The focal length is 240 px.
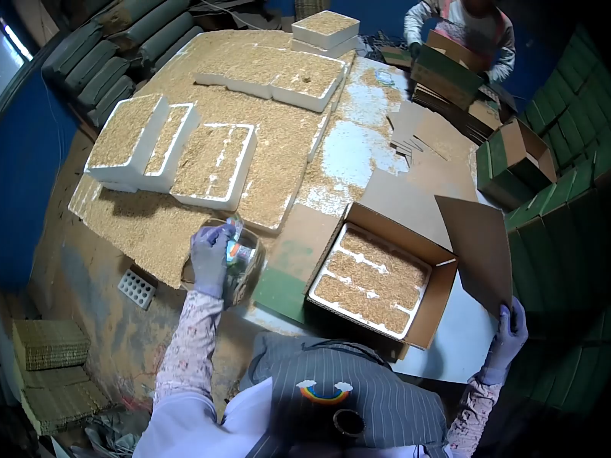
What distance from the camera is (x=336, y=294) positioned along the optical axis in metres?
0.474

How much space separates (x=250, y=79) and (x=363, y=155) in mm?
455

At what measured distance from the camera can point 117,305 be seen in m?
1.312

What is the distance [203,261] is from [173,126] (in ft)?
1.315

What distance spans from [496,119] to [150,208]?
4.457 ft

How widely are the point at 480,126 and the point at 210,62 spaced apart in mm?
1107

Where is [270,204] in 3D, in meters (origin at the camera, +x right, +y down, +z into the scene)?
(-0.090, -0.064, 0.606)

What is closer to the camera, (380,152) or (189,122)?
(189,122)

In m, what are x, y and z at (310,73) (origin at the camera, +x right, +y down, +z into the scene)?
(0.028, -0.520, 0.659)

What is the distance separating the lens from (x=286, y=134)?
0.671 metres

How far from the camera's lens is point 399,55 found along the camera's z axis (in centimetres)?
139.4

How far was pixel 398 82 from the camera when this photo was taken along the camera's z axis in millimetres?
836

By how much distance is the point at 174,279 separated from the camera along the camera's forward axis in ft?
1.773

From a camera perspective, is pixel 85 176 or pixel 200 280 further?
pixel 85 176

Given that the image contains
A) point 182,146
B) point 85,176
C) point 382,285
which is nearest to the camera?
point 382,285

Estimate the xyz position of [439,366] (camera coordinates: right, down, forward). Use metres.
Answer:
(0.421, 0.416, 0.539)

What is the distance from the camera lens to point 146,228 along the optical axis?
1.901ft

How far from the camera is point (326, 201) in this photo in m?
0.690

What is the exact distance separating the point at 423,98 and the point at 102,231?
4.177ft

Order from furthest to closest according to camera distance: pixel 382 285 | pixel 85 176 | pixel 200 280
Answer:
pixel 85 176 → pixel 382 285 → pixel 200 280

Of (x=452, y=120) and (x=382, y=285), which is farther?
(x=452, y=120)

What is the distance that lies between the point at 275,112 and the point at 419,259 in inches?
24.07

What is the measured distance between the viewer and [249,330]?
138.1cm
